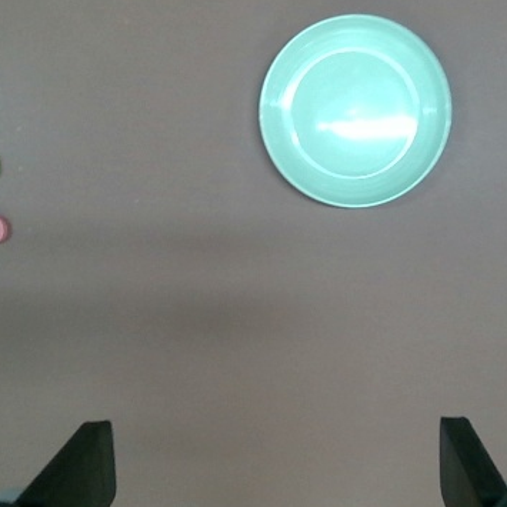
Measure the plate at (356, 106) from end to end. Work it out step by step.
Physical span ≈ 19.9 cm
Edge pixels: (354, 14), (354, 207)
Apparent span = 207 - 14 = 193 px
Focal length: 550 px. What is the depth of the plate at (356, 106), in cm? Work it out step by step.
Distance = focal length * physical span / apparent span = 550 * 19.9 / 193 = 56.7 cm
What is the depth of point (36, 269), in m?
0.607
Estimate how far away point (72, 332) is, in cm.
61.5
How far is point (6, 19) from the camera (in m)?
0.582
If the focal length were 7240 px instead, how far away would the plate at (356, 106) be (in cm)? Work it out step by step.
Distance = focal length * physical span / apparent span = 7240 * 19.9 / 193 = 746.5 cm
